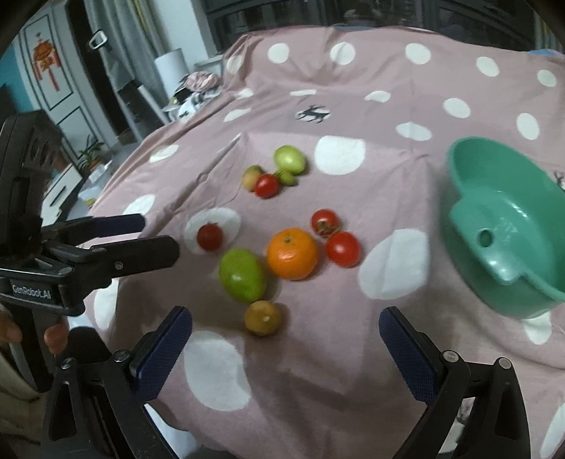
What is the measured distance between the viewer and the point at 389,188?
22.8cm

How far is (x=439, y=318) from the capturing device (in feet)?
0.426

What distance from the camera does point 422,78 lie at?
0.384 m

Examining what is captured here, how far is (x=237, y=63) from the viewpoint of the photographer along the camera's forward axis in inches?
21.74

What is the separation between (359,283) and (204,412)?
16.4cm

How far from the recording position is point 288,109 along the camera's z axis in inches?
17.52

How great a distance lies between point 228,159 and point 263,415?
311 mm

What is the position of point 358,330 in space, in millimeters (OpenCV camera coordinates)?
(53, 70, 141)

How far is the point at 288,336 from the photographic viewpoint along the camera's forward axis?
0.510 feet

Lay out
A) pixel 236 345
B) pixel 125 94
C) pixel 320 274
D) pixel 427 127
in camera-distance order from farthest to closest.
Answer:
pixel 125 94 > pixel 427 127 > pixel 320 274 > pixel 236 345

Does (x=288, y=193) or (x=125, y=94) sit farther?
(x=125, y=94)

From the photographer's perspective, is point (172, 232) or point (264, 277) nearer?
point (264, 277)

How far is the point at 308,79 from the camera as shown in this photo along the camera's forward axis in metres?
0.534

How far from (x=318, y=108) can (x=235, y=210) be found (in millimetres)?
320

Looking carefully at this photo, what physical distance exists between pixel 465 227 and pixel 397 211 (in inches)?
3.47

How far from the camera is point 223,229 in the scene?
0.253 meters

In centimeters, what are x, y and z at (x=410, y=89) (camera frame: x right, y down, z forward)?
(30.7, -34.6, 40.7)
